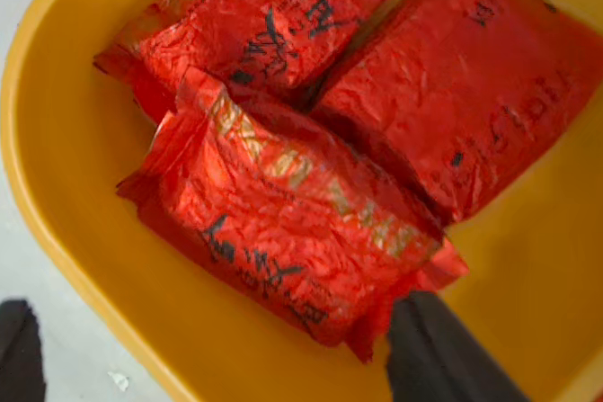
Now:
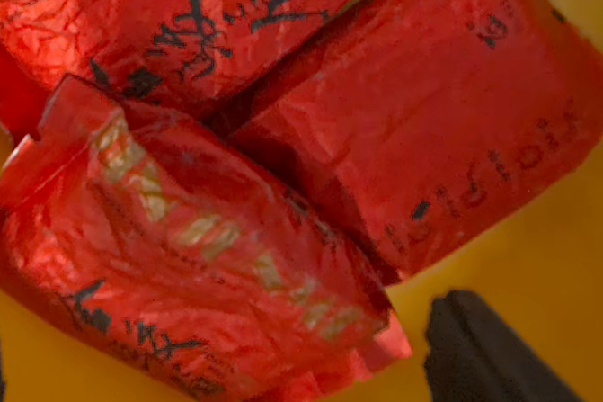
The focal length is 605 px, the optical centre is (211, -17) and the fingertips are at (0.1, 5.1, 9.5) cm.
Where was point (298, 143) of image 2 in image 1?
[355, 115]
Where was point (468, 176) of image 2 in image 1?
[490, 128]
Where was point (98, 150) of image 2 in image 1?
[213, 116]
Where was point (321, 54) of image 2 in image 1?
[362, 49]
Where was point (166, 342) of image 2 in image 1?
[276, 268]
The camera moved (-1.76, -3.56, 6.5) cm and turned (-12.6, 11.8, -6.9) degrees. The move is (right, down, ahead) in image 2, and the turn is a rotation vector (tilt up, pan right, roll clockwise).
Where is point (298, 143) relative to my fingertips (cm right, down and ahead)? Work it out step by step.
Same point in image 1: (355, 115)
Lens distortion: small
Without the rotation = (355, 115) rotated by (12.6, -11.8, 6.9) degrees = (218, -14)
Disparity in y = -14 - 143 = -157 px
Pixels from centre = -14 - (-17) = 3 px
Depth = (focal length × move down - pixels from centre × move ahead) / disparity = (605 × (-3.56) - 3 × 6.5) / (-157) = (-2153.8 - 19.5) / (-157) = -2173.3 / (-157) = 13.8 cm
Right of the camera ≈ 2.0 cm
Down from the camera ≈ 3.4 cm
From the fingertips = (right, down, depth) - fingertips = (2.0, 3.4, 13.8) - (0.1, 5.1, 9.5) = (1.9, -1.7, 4.3) cm
Would closing now pinch that exact spot? no
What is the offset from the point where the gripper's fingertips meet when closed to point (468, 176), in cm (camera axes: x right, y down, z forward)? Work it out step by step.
Same point in image 1: (490, 128)
Lens distortion: small
Without the rotation = (490, 128) rotated by (12.6, -11.8, 6.9) degrees = (334, 9)
Disparity in y = 9 - 176 = -167 px
Pixels from centre = 9 - (-17) = 26 px
Depth = (focal length × move down - pixels from centre × move ahead) / disparity = (605 × (-3.56) - 26 × 6.5) / (-167) = (-2153.8 - 169) / (-167) = -2322.8 / (-167) = 13.9 cm
Right of the camera ≈ 5.9 cm
Down from the camera ≈ 4.2 cm
From the fingertips = (right, down, depth) - fingertips = (5.9, 4.2, 13.9) - (0.1, 5.1, 9.5) = (5.8, -0.9, 4.4) cm
Would closing now pinch that exact spot? no
